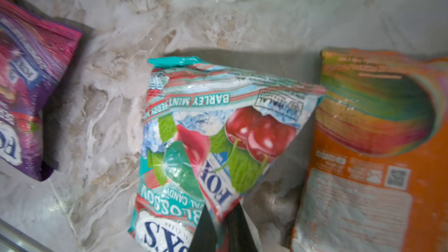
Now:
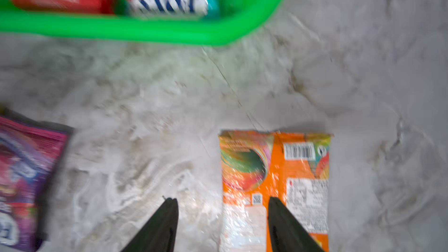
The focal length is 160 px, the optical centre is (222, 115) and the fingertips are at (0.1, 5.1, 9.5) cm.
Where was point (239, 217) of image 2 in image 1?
[350, 203]
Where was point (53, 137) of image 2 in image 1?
[65, 34]
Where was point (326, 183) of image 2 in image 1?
out of view
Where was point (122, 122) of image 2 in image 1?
[156, 23]
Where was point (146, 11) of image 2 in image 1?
out of view
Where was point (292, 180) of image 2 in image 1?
out of view
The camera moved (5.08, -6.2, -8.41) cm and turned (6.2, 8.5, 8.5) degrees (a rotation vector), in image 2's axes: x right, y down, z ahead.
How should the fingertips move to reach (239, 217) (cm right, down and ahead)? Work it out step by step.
Match in image 1: (350, 203)
Lens distortion: small
Without the rotation = (350, 203) rotated by (-6.2, -8.5, -8.5) degrees = (333, 198)
Disparity in x = 333 − 239 = 94 px
Pixels from centre = 333 − 222 = 111 px
Depth = (focal length × move right − pixels from centre × move ahead) / disparity = (160 × 5.08 − 111 × (-8.41)) / 94 = (812.8 − (-933.51)) / 94 = 1746.31 / 94 = 18.6 cm
Right of the camera ≈ 1.9 cm
Down from the camera ≈ 11.1 cm
From the fingertips = (right, down, depth) − fingertips = (1.9, 11.1, 18.6) − (0.1, 5.1, 9.5) = (1.8, 6.0, 9.1) cm
Between the fingers? no
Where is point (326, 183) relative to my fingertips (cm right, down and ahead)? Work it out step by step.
Match in image 1: out of view, so can't triangulate
Depth ≈ 18.9 cm
Right of the camera ≈ 12.3 cm
Down from the camera ≈ 7.6 cm
From the fingertips = (right, down, depth) − fingertips = (12.3, 7.6, 18.9) − (0.1, 5.1, 9.5) = (12.2, 2.5, 9.4) cm
Between the fingers? no
